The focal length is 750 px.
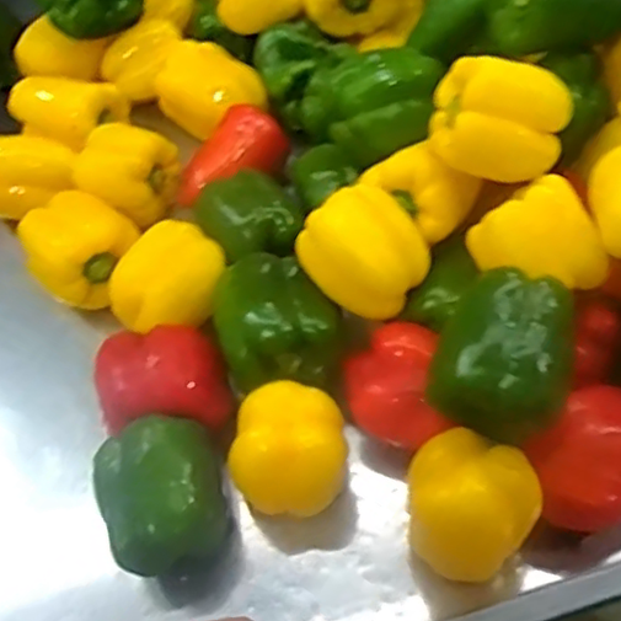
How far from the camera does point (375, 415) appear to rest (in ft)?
1.844

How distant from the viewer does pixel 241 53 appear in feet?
2.829

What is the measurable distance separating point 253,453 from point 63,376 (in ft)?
0.792

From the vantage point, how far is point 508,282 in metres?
0.498

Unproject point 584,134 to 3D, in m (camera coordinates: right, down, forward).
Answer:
(0.229, -0.146, 0.625)

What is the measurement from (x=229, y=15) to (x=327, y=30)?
108mm

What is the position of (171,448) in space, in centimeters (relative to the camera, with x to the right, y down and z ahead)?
(-9.9, 9.8, 53.7)

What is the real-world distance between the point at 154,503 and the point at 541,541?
0.280m

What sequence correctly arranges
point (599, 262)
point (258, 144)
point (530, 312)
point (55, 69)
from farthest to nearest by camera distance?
point (55, 69) → point (258, 144) → point (599, 262) → point (530, 312)

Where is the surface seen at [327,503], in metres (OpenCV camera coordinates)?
(0.013, 0.149, 0.574)

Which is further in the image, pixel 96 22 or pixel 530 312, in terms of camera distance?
pixel 96 22

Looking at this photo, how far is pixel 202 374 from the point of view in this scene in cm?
59.1

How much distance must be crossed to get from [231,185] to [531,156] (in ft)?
0.860

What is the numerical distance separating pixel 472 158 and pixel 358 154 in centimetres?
12.1

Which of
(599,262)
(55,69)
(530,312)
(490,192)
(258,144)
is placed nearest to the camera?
(530,312)

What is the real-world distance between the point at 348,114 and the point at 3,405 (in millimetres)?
391

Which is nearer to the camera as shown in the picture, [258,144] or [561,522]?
[561,522]

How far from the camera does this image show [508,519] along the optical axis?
1.594ft

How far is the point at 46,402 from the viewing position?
0.670 metres

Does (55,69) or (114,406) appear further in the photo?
(55,69)

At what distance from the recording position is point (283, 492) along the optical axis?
0.529 meters

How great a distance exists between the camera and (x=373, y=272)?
0.568m

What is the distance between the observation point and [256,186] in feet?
2.269
